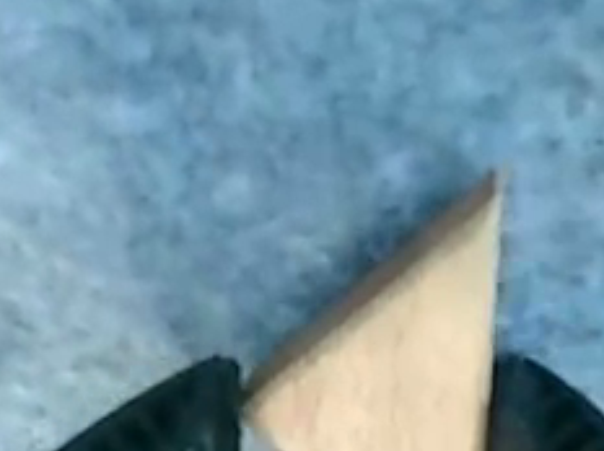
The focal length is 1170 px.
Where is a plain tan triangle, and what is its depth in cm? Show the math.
Pixel: (374, 400)
Opposite edges: (254, 378), (487, 394)
Size in the image = √((487 - 254)² + (394 - 378)²) = 234 px
Real size ≈ 2.3 cm
Depth = focal length × real size / size in the image = 1170 × 2.3 / 234 = 11.5 cm
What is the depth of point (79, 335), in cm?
12.1
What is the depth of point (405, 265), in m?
0.11
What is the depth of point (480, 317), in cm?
11.0
